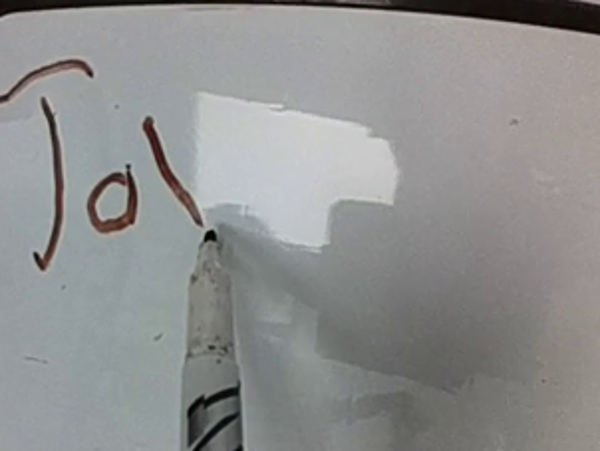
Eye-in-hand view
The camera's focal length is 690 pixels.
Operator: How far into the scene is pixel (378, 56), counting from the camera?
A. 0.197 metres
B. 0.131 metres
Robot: B
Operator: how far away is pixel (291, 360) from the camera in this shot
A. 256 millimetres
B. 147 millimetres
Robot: B
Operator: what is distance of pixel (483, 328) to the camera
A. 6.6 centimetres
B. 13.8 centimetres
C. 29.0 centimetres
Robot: B
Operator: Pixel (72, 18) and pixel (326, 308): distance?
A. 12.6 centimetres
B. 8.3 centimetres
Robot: B
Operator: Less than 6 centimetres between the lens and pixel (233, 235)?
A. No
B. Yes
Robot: A
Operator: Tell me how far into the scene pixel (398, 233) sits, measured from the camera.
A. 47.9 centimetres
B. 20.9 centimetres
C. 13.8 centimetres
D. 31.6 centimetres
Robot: C
